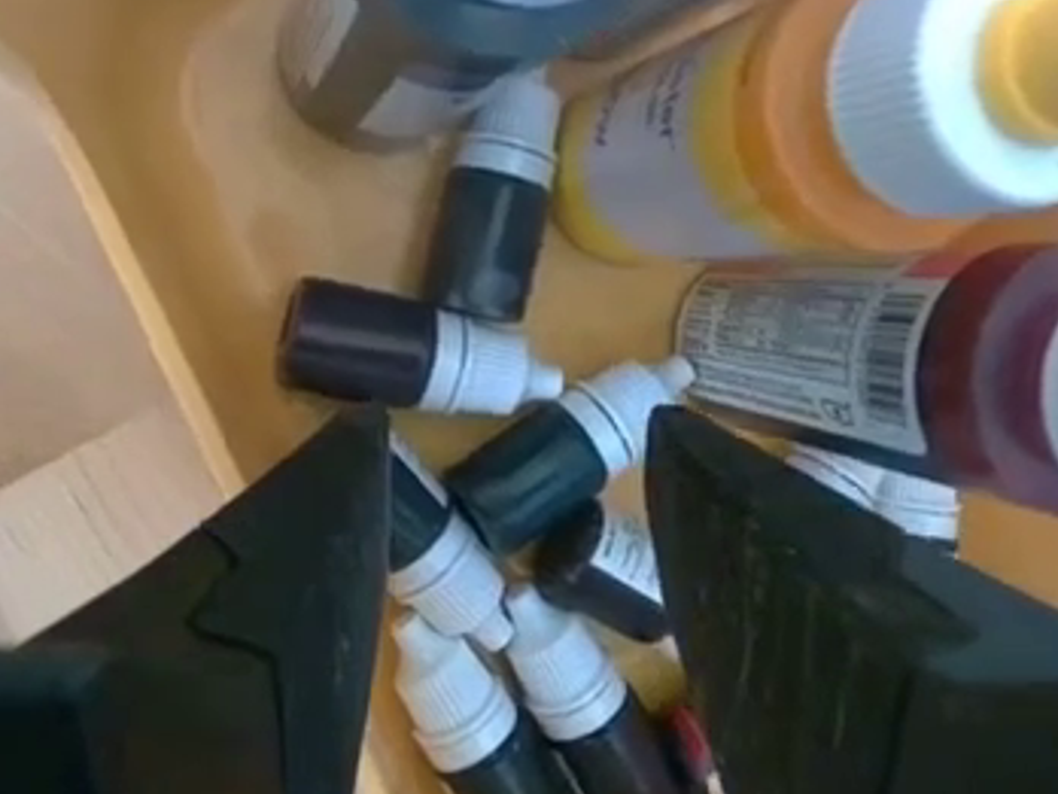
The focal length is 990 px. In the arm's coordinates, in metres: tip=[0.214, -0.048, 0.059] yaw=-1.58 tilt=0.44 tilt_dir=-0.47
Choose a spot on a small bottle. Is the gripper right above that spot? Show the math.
Small bottle: at (375, 348)
Where the gripper would land: (406, 422)
Error right in the image ≈ -0.006 m
Error up in the image ≈ 0.013 m
Image right, in the arm's axes = (cos(yaw), sin(yaw)) = (cos(-1.58), sin(-1.58)) = (-0.009, -1.000)
Image up, in the arm's axes = (-sin(yaw), cos(yaw)) = (1.000, -0.009)
Move = error right · image right + error up · image up = -0.006 · (-0.009, -1.000) + 0.013 · (1.000, -0.009) = (0.013, 0.006) m
New position = tip + move = (0.214, -0.048) + (0.013, 0.006) = (0.227, -0.042) m
Length of the move = √(0.013² + 0.006²) = 0.014 m
Lined up (within 0.02 m)? 0.014 < 0.02, so yes
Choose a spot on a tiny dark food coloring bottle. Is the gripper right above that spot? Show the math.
Tiny dark food coloring bottle: at (484, 746)
Where the gripper would land: (406, 422)
Error right in the image ≈ 0.014 m
Error up in the image ≈ -0.055 m
Image right, in the arm's axes = (cos(yaw), sin(yaw)) = (cos(-1.58), sin(-1.58)) = (-0.009, -1.000)
Image up, in the arm's axes = (-sin(yaw), cos(yaw)) = (1.000, -0.009)
Move = error right · image right + error up · image up = 0.014 · (-0.009, -1.000) + (-0.055) · (1.000, -0.009) = (-0.055, -0.014) m
New position = tip + move = (0.214, -0.048) + (-0.055, -0.014) = (0.159, -0.062) m
Length of the move = √((-0.055)² + (-0.014)²) = 0.057 m
Lined up (within 0.02 m)? 0.057 ≥ 0.02, so no
